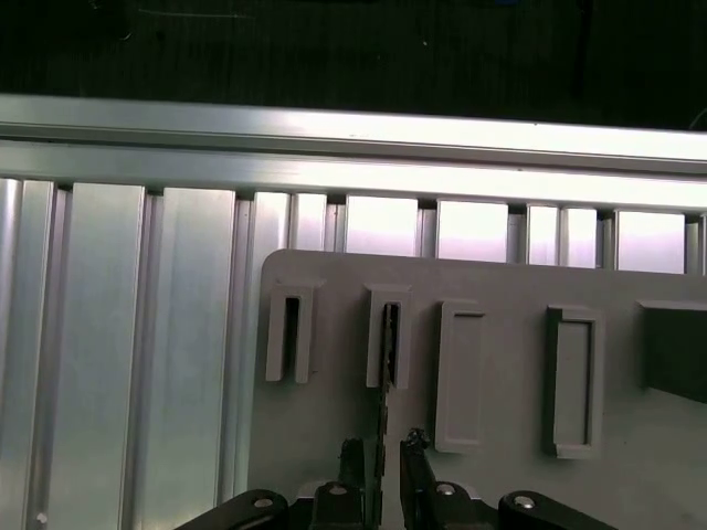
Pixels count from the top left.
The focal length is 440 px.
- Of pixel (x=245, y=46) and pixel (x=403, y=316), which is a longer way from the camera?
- pixel (x=245, y=46)
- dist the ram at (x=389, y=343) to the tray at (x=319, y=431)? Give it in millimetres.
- 51 mm
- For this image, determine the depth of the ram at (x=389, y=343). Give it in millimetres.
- 159 mm
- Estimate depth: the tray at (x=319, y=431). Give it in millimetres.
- 179 mm
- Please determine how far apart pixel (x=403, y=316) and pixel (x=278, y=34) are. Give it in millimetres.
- 1047 mm
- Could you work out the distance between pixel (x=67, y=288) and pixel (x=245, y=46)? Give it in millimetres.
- 991 mm
